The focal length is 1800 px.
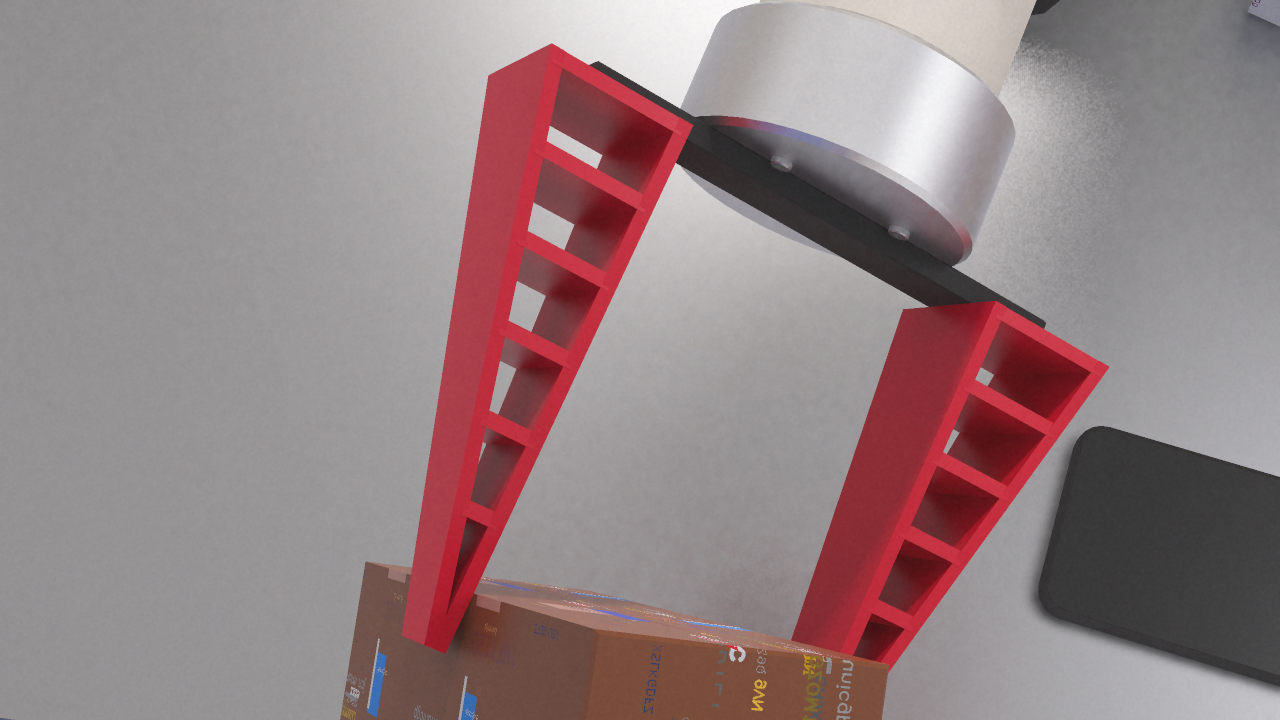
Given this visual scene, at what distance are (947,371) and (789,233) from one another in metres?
0.058

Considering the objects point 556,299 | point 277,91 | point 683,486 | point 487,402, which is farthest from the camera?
point 277,91

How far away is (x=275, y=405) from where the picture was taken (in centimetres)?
65.4

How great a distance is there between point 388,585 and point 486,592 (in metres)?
0.052

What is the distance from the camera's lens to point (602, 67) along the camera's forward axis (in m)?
0.389

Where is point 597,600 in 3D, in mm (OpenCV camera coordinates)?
(-10, 57, 425)

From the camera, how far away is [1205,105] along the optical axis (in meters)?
0.687

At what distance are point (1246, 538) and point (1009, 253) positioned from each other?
0.133 metres

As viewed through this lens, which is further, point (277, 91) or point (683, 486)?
point (277, 91)

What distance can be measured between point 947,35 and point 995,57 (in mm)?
17

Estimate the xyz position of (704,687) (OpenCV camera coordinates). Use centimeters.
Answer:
(1.2, 5.9, 32.2)

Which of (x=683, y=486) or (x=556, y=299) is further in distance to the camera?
(x=683, y=486)

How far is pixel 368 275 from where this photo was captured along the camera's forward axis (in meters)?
0.670

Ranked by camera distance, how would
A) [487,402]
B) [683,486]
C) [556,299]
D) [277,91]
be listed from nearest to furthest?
[487,402], [556,299], [683,486], [277,91]

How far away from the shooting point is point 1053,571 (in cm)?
62.2

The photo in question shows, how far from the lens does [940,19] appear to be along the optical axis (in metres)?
0.399

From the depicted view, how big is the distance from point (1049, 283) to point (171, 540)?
1.089 feet

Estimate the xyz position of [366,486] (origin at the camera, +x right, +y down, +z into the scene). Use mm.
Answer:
(-98, 45, 644)

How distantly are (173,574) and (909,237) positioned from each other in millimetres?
331

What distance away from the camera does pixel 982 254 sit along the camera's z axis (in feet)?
2.194

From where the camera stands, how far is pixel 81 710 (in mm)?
620

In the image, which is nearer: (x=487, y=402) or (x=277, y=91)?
(x=487, y=402)

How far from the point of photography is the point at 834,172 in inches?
15.60
